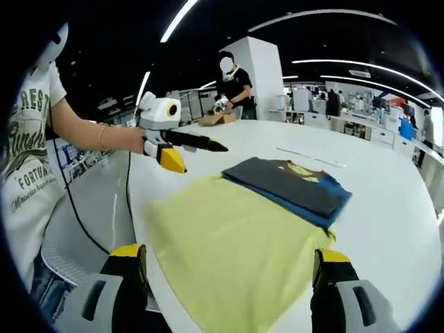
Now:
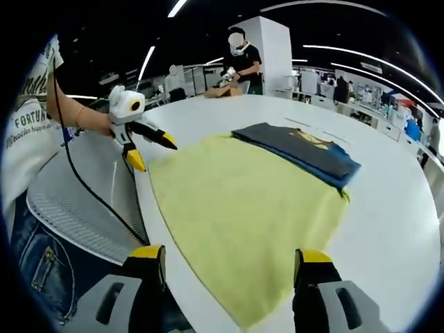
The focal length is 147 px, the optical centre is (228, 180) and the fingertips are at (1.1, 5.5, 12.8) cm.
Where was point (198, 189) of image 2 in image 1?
[189, 240]
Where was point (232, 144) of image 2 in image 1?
[221, 186]
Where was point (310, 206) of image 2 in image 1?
[293, 252]
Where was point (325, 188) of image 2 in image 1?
[310, 230]
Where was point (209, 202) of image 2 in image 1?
[199, 253]
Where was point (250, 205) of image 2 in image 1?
[236, 255]
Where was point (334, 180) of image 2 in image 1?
[321, 219]
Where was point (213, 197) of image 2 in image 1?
[202, 248]
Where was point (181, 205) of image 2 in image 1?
[175, 255]
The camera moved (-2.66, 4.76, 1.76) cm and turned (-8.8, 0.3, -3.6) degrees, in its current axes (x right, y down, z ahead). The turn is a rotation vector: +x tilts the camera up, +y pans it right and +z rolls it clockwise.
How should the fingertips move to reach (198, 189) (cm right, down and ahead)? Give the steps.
Match in image 1: (189, 240)
Lens distortion: too large to triangulate
Depth ≈ 23.4 cm
Right of the camera = (x - centre x) * depth / focal length = (198 - 228) * 23.4 / 147 = -4.8 cm
Down from the camera = (y - centre y) * depth / focal length = (189 - 180) * 23.4 / 147 = 1.4 cm
From the fingertips = (right, down, depth) - fingertips = (-4.8, 1.4, 23.4) - (1.1, 5.5, 12.8) = (-5.9, -4.1, 10.6) cm
Is that point where the fingertips would close? no
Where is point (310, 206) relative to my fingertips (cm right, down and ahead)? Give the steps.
Match in image 1: (293, 252)
Lens distortion: large, but it has little effect on this depth
Without the rotation = (293, 252) rotated by (8.8, -0.3, 3.6) degrees = (284, 229)
Shift in x = 284 - 310 = -26 px
Pixels from centre = 284 - 228 = 56 px
Depth = (focal length * move right - pixels from centre * move ahead) / shift = (147 * (-2.66) - 56 * 1.76) / (-26) = (-391.02 - 98.56) / (-26) = -489.58 / (-26) = 18.8 cm
Right of the camera ≈ 12.0 cm
Down from the camera ≈ 3.8 cm
From the fingertips = (right, down, depth) - fingertips = (12.0, 3.8, 18.8) - (1.1, 5.5, 12.8) = (10.9, -1.7, 6.0) cm
Is that point where the fingertips would close? no
